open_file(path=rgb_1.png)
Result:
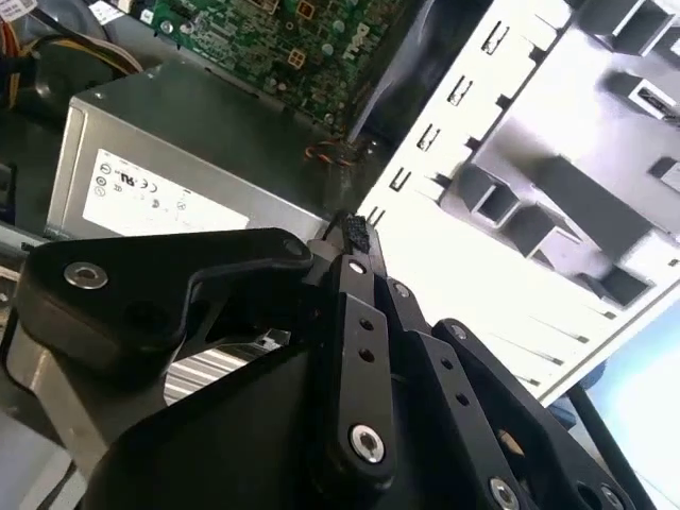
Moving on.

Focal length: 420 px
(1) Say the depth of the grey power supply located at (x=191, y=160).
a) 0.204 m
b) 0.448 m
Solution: a)
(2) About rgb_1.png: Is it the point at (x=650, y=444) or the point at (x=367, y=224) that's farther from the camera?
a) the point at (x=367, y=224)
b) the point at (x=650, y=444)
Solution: b)
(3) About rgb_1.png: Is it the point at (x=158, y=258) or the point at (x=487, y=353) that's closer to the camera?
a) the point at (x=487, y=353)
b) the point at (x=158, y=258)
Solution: b)
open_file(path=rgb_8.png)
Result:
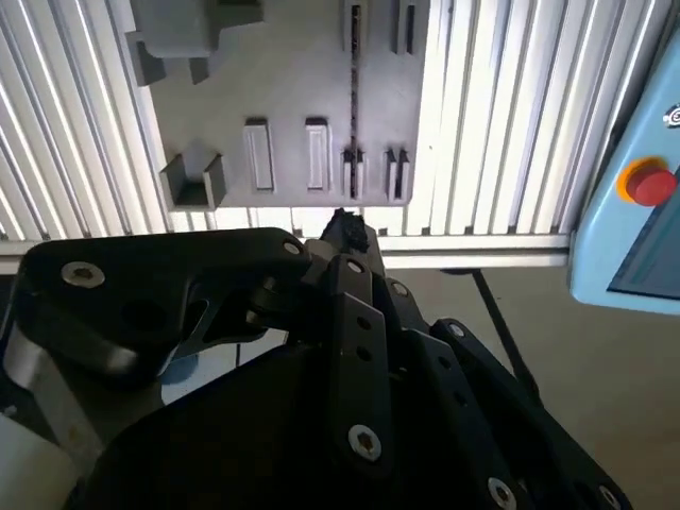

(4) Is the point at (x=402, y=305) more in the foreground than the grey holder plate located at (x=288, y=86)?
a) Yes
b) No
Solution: a)
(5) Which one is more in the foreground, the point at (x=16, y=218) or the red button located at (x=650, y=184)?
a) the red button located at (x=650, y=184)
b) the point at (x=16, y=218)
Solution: a)
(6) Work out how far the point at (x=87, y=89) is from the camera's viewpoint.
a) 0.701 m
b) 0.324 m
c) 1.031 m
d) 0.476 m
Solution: b)
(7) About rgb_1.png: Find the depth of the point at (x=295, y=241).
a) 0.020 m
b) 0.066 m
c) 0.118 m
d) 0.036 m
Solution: c)
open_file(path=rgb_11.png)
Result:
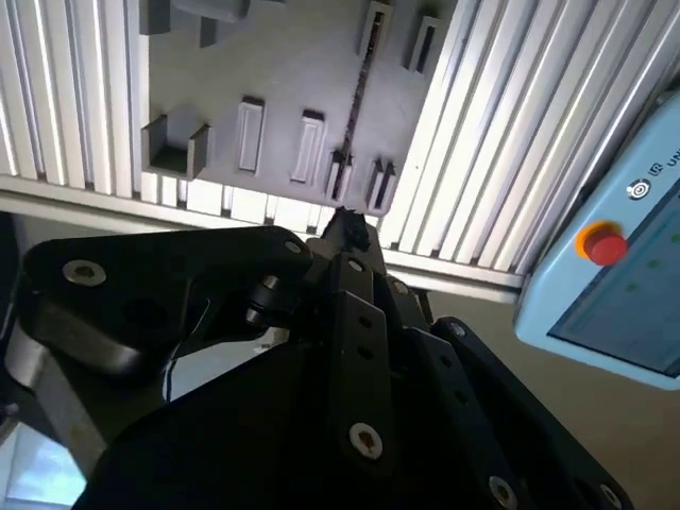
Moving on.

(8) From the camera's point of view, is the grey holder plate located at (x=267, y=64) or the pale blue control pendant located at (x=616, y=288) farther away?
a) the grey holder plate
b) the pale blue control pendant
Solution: b)
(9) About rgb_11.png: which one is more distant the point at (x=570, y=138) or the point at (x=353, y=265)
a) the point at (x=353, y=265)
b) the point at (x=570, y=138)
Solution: b)
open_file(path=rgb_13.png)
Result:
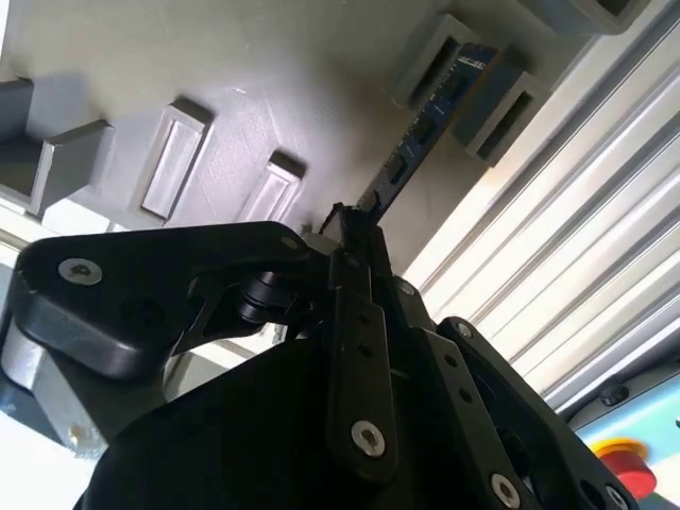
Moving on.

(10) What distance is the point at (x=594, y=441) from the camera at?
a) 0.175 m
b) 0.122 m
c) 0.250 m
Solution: c)
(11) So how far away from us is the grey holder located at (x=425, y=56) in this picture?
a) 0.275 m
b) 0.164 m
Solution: b)
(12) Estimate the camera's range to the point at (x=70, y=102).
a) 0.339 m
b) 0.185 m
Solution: b)
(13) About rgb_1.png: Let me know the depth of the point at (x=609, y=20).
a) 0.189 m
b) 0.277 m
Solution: b)
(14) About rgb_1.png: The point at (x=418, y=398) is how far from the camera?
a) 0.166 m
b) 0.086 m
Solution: b)
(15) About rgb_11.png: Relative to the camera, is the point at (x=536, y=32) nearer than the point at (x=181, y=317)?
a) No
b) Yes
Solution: a)
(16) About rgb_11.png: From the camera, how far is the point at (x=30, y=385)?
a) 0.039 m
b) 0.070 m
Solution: b)
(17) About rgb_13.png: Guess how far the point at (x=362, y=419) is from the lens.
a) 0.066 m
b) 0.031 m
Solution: a)
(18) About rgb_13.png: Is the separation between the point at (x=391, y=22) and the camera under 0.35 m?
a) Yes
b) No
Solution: a)
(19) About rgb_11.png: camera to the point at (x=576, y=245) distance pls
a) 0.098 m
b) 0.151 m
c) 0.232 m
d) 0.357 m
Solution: d)
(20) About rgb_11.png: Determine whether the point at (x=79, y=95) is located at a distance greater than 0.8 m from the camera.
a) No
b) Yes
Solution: a)
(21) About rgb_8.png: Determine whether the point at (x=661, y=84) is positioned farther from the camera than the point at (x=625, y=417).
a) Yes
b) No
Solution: b)
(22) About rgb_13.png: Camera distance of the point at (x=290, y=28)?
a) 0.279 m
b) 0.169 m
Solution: b)
